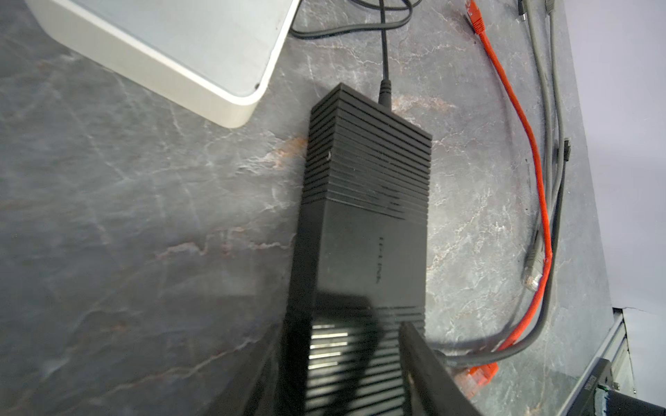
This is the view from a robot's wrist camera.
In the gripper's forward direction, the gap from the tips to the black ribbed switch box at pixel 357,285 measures 0.013 m.
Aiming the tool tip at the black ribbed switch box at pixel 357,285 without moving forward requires 0.010 m right and 0.015 m up.
